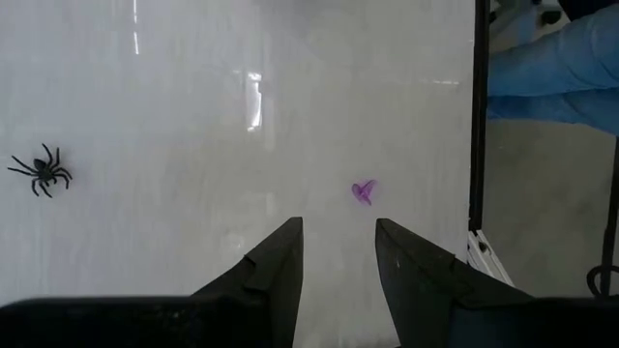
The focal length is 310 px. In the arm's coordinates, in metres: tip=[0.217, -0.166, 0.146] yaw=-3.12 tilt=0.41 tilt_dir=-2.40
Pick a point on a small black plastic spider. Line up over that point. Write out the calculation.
Small black plastic spider: at (48, 172)
Spot straight below the gripper: (268, 187)
Offset right in the picture ~ -0.148 m
Offset up in the picture ~ 0.015 m
Picture right, in the arm's axes = (cos(yaw), sin(yaw)) = (cos(-3.12), sin(-3.12)) = (-1.000, -0.022)
Picture up, in the arm's axes = (-sin(yaw), cos(yaw)) = (0.022, -1.000)
Move = offset right * picture right + offset up * picture up = -0.148 * (-1.000, -0.022) + 0.015 * (0.022, -1.000) = (0.148, -0.012) m
Target = tip + move = (0.217, -0.166) + (0.148, -0.012) = (0.365, -0.178) m
Length of the move = sqrt(0.148**2 + (-0.012)**2) = 0.148 m
Lined up to begin with (within 0.02 m)? 0.148 >= 0.02, so no
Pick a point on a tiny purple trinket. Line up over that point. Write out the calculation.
Tiny purple trinket: at (362, 189)
Spot straight below the gripper: (268, 187)
Offset right in the picture ~ 0.083 m
Offset up in the picture ~ -0.006 m
Picture right, in the arm's axes = (cos(yaw), sin(yaw)) = (cos(-3.12), sin(-3.12)) = (-1.000, -0.022)
Picture up, in the arm's axes = (-sin(yaw), cos(yaw)) = (0.022, -1.000)
Move = offset right * picture right + offset up * picture up = 0.083 * (-1.000, -0.022) + (-0.006) * (0.022, -1.000) = (-0.083, 0.004) m
Target = tip + move = (0.217, -0.166) + (-0.083, 0.004) = (0.134, -0.162) m
Length of the move = sqrt((-0.083)**2 + 0.004**2) = 0.083 m
Lined up to begin with (within 0.02 m)? 0.083 >= 0.02, so no
